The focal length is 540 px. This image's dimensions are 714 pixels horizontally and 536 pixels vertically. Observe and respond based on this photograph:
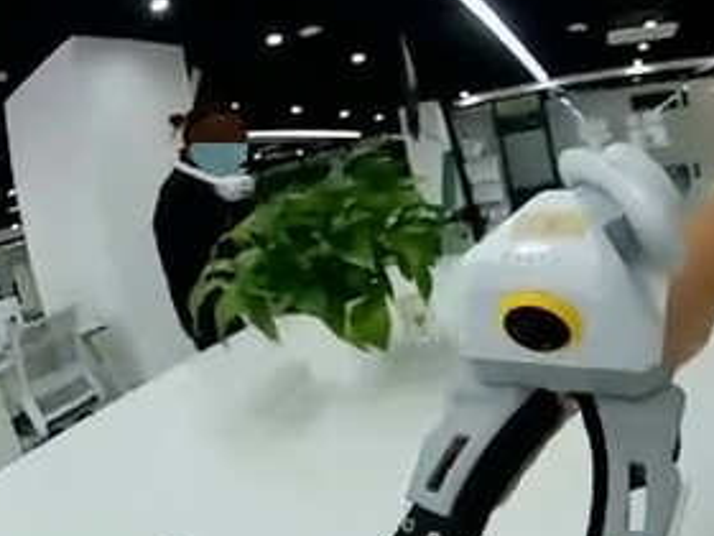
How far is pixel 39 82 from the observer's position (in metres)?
3.093

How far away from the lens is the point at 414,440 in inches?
22.36

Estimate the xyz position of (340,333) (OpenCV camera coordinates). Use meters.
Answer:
(-0.023, 0.089, 0.737)

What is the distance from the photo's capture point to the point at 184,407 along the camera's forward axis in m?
0.895

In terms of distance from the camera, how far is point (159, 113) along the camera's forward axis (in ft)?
11.330

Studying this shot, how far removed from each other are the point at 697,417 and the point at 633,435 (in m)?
0.367

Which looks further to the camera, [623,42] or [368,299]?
[623,42]

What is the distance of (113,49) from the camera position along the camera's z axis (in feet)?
10.375

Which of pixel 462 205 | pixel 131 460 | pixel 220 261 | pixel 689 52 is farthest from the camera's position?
pixel 689 52

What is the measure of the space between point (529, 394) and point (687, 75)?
247.30 inches

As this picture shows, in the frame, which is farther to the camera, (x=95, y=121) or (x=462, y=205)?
(x=95, y=121)

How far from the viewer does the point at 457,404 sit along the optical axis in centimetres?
21.0

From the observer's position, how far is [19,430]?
7.273 feet

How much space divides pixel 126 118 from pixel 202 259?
7.205 ft

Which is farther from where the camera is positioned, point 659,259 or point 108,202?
point 108,202

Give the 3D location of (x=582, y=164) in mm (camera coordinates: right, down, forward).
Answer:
(79, -38, 177)

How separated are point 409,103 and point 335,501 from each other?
190.6 centimetres

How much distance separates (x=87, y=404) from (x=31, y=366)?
1.208 feet

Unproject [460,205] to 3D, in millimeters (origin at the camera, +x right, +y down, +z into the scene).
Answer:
(416, -259, 2160)

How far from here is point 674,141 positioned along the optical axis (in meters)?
5.072

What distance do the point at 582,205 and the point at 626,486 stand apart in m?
0.097

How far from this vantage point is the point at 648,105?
5.107 meters

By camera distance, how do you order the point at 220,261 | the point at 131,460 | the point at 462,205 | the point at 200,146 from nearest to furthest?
1. the point at 131,460
2. the point at 220,261
3. the point at 200,146
4. the point at 462,205
